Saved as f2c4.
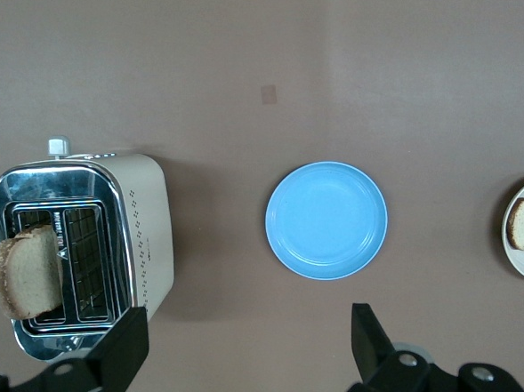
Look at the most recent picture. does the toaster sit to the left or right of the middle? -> left
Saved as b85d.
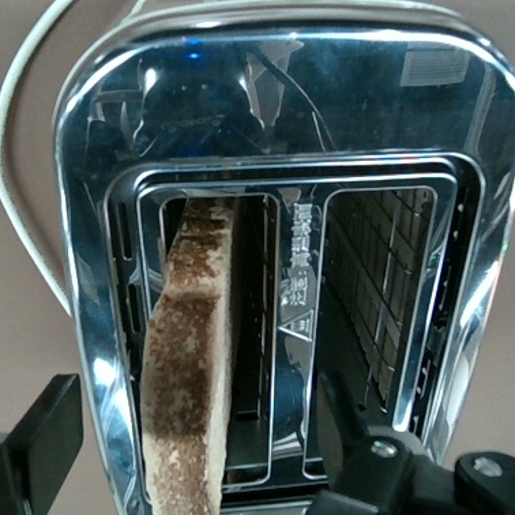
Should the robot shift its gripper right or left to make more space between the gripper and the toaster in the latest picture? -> left
